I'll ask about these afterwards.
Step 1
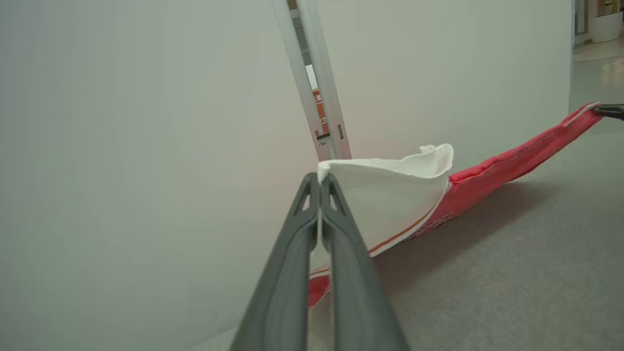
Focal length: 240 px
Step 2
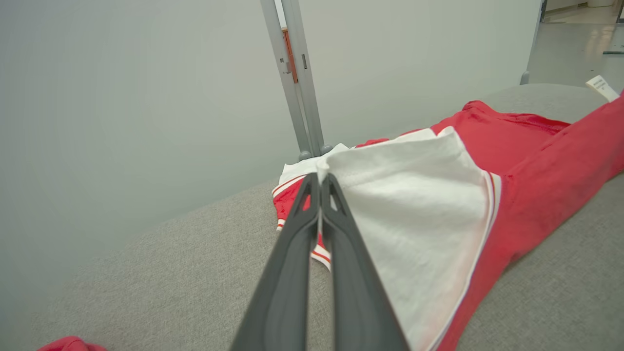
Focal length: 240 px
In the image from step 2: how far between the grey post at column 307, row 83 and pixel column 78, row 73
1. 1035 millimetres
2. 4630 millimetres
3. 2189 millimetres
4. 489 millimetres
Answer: 4. 489 millimetres
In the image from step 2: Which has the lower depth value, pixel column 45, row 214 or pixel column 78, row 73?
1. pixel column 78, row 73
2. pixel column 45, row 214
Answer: 1. pixel column 78, row 73
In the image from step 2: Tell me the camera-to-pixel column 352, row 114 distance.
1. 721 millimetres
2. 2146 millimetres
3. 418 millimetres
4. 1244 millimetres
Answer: 1. 721 millimetres
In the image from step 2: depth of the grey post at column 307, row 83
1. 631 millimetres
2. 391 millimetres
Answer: 1. 631 millimetres
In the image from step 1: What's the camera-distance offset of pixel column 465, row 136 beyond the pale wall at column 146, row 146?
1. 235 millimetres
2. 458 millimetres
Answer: 1. 235 millimetres
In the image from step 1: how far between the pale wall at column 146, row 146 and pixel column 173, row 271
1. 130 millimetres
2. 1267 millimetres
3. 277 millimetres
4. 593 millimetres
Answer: 3. 277 millimetres
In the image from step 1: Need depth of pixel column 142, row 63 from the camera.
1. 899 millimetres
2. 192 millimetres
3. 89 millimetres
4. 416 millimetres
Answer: 4. 416 millimetres
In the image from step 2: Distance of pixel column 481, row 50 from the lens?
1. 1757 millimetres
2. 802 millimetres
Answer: 2. 802 millimetres
